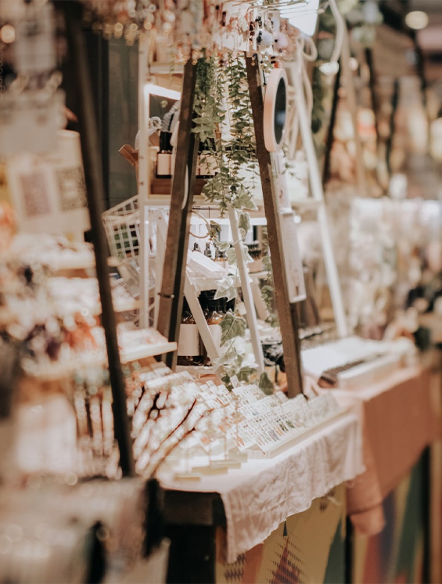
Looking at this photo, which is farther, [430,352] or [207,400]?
[430,352]

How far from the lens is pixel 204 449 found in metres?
2.06

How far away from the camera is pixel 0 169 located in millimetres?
1485

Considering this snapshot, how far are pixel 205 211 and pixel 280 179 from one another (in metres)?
0.39

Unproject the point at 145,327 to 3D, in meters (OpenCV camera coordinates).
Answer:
(-0.25, 0.12, 2.43)

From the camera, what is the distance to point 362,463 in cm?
283

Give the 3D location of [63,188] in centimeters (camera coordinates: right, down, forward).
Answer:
(-34, -22, 154)

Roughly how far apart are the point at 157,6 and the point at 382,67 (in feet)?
14.2

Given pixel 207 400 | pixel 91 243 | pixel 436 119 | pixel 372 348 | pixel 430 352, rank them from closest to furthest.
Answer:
pixel 91 243, pixel 207 400, pixel 372 348, pixel 430 352, pixel 436 119

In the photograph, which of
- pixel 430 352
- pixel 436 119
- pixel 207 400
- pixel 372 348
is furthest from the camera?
pixel 436 119

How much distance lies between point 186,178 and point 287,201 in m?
0.48

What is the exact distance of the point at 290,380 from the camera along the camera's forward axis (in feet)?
8.41

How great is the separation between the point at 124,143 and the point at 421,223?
9.89ft

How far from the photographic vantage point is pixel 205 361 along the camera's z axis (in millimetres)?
2461

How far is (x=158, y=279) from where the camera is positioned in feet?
7.98

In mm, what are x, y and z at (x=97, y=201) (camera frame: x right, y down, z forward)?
(-266, -194, 1551)

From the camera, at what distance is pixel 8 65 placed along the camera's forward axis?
1508 millimetres

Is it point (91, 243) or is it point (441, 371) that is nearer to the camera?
point (91, 243)

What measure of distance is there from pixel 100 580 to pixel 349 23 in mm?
4016

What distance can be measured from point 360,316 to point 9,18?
3.01 meters

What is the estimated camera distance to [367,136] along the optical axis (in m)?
5.11

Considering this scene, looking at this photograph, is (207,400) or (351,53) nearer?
(207,400)

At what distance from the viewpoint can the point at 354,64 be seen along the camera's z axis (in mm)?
4371
